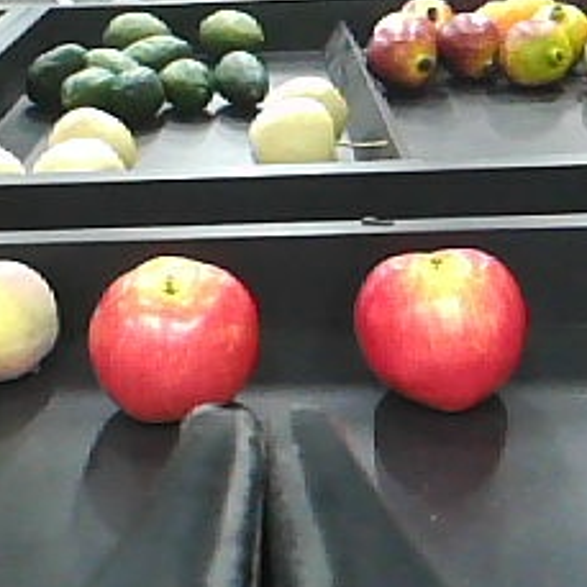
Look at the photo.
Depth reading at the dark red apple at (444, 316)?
about 27 in

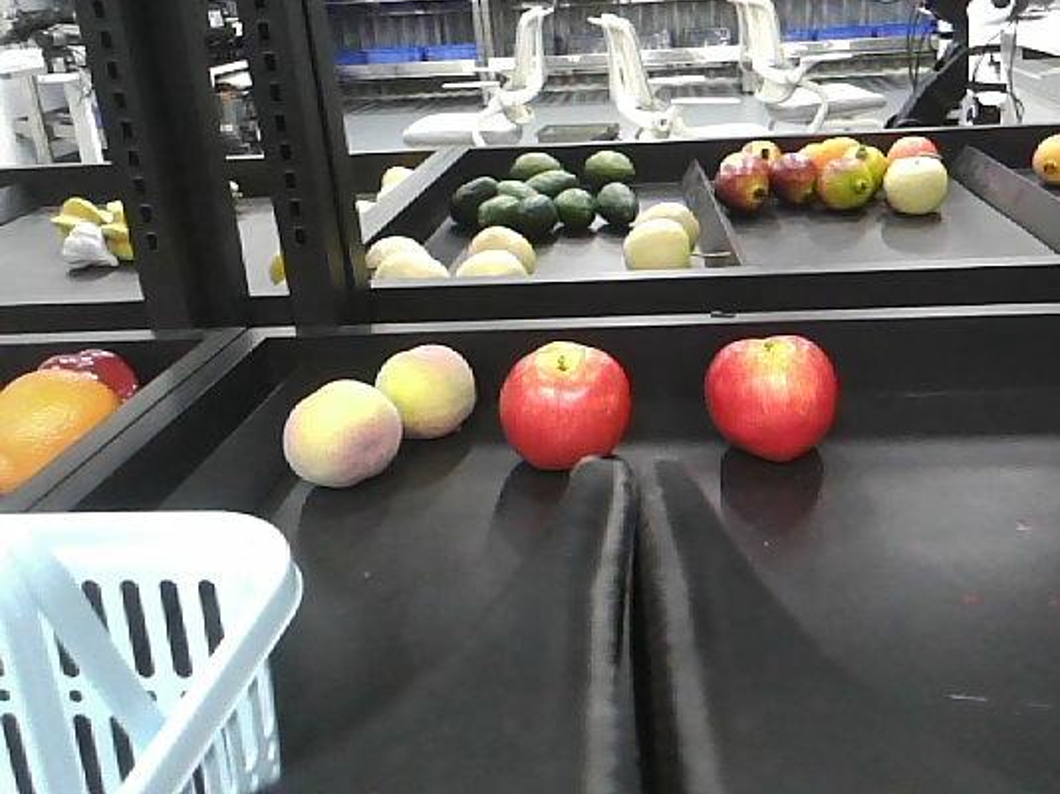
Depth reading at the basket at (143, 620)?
about 16 in

